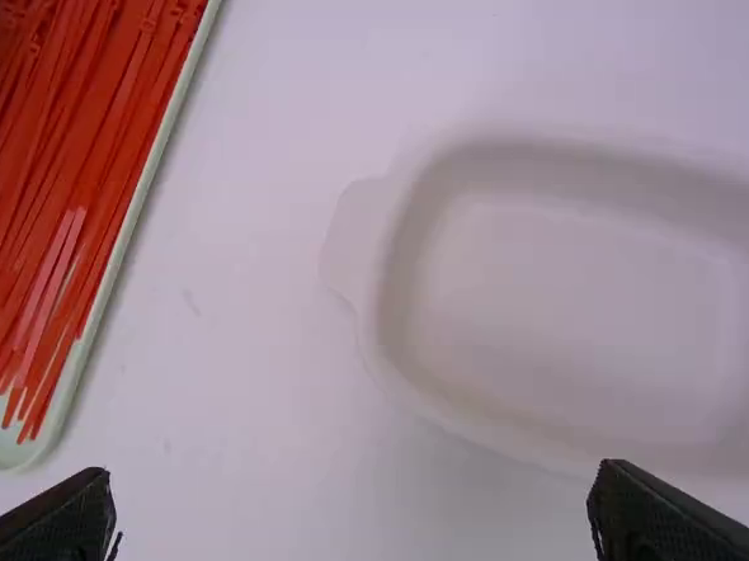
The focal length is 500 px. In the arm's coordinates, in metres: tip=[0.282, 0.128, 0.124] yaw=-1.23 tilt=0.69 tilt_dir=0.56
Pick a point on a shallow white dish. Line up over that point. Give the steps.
Shallow white dish: pixel (549, 288)
Spot straight below the gripper: (415, 447)
Offset right in the image ~ 0.069 m
Offset up in the image ~ 0.077 m
Image right, in the arm's axes = (cos(yaw), sin(yaw)) = (cos(-1.23), sin(-1.23)) = (0.334, -0.942)
Image up, in the arm's axes = (-sin(yaw), cos(yaw)) = (0.942, 0.334)
Move = offset right * image right + offset up * image up = 0.069 * (0.334, -0.942) + 0.077 * (0.942, 0.334) = (0.096, -0.039) m
New position = tip + move = (0.282, 0.128) + (0.096, -0.039) = (0.378, 0.089) m
Distance to move = sqrt(0.096**2 + (-0.039)**2) = 0.104 m
Lined up before moving (within 0.02 m)? 0.104 >= 0.02, so no
